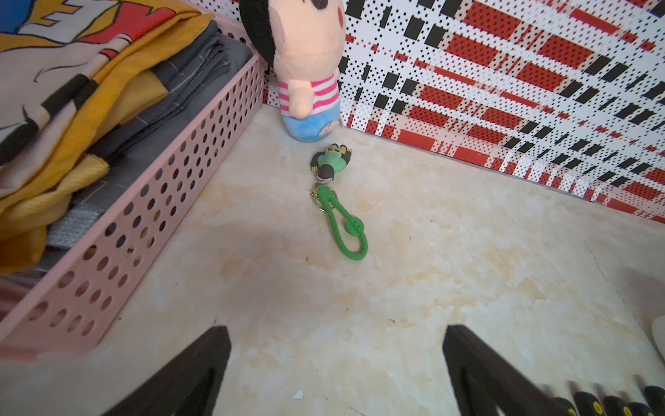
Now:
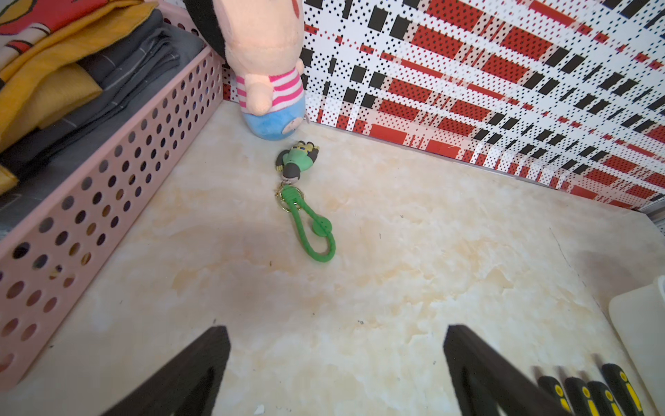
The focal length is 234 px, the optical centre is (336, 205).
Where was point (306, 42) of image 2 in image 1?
[343, 50]
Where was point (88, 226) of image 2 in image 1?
[155, 213]
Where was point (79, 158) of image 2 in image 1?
[150, 152]
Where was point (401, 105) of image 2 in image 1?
[432, 111]
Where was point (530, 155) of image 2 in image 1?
[564, 165]
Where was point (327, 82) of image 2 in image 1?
[360, 88]
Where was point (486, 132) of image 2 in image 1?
[518, 140]
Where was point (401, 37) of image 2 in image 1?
[436, 46]
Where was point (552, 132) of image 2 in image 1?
[588, 142]
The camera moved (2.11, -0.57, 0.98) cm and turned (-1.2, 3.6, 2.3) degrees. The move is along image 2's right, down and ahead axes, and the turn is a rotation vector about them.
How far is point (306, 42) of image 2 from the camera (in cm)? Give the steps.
In image 1: (343, 50)
Lens distortion: small, but non-square pixels can throw off triangulation
Estimated depth ≈ 31.7 cm
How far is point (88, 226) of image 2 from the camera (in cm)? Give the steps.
In image 1: (155, 213)
Lens distortion: small
Without the rotation = (155, 213) rotated by (1.2, -3.6, -2.3) degrees = (131, 216)
Disparity in x = 131 - 88 = 43 px
Pixels from centre = 131 - 336 = -205 px
Depth = (focal length × move right - pixels from centre × move ahead) / disparity = (234 × 2.11 - (-205) × 0.98) / 43 = (493.74 - (-200.9)) / 43 = 694.64 / 43 = 16.2 cm
